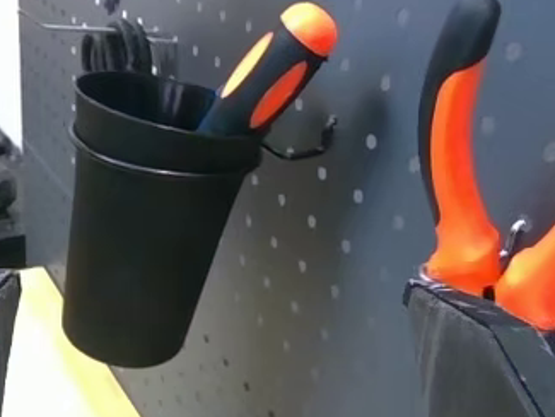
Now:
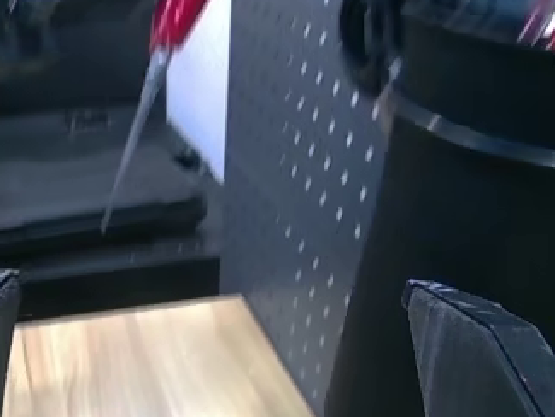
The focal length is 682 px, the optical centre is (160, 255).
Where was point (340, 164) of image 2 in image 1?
hidden
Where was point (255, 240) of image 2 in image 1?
[49, 218]
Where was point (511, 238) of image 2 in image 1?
[132, 208]
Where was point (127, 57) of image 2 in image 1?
out of view
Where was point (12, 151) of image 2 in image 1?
out of view
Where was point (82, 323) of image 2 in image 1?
out of view
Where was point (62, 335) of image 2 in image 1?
out of view
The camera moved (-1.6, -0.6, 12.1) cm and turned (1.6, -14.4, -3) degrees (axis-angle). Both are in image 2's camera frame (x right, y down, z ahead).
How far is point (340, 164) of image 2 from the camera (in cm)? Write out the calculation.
In image 1: hidden, so can't triangulate
Estimated depth: about 41.2 cm
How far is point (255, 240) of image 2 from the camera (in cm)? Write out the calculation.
In image 1: (49, 218)
Lens distortion: small
With the camera's turn undone = (49, 218) rotated by (-1.6, 14.4, 3) degrees = (223, 236)
Shift in x = 223 - 255 = -32 px
Pixels from centre = 223 - 160 = 63 px
Depth = (focal length * move right - pixels from centre * move ahead) / shift = (682 * (-1.6) - 63 * 12.1) / (-32) = (-1091.2 - 762.3) / (-32) = -1853.5 / (-32) = 57.9 cm
